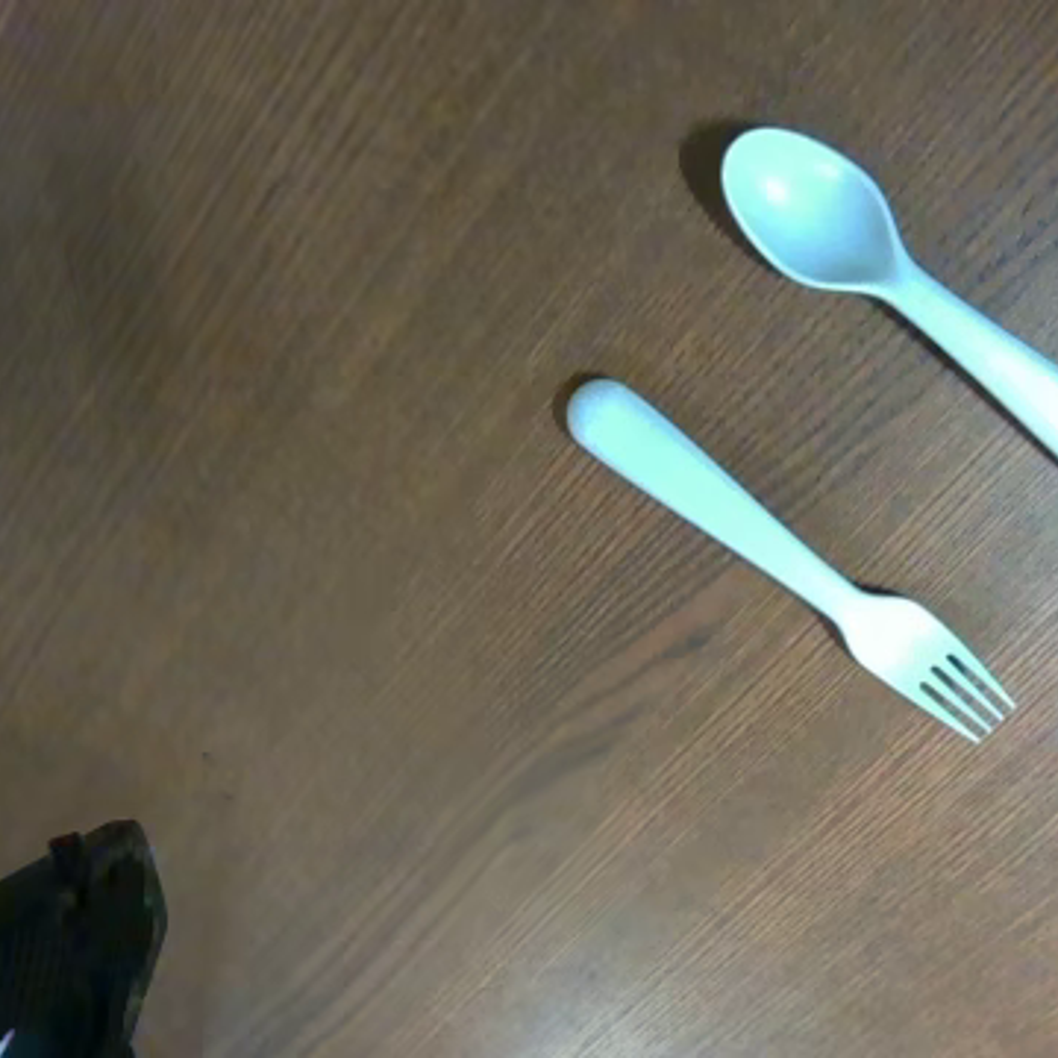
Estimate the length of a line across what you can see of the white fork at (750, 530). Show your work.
Real size ≈ 16.8 cm
Endpoints: (571, 398), (1003, 718)
Apparent size = √((1003 − 571)² + (718 − 398)²) = 538 px
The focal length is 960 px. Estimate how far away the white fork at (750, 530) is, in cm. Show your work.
Distance from the camera = focal length × real size ÷ apparent size = 960 × 16.8 ÷ 538 = 30.0 cm
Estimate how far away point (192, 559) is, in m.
0.314
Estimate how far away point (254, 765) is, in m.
0.333
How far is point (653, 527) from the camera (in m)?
0.295
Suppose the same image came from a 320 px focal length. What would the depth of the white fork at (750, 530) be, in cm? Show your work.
Distance from the camera = focal length × real size ÷ apparent size = 320 × 16.8 ÷ 538 = 10.0 cm
